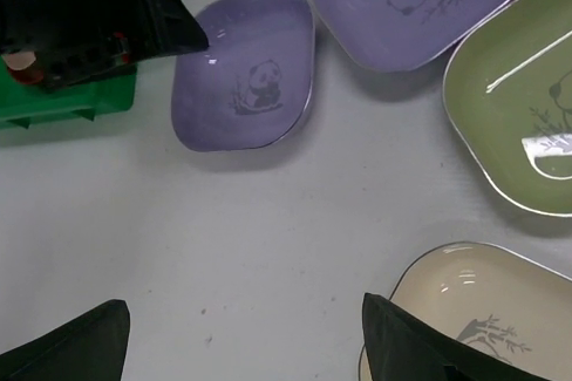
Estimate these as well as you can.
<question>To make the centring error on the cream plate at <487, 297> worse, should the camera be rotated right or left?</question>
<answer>left</answer>
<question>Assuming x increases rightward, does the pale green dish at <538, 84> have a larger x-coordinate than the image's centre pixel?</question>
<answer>yes</answer>
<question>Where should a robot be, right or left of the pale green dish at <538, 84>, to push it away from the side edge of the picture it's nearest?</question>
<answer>right</answer>
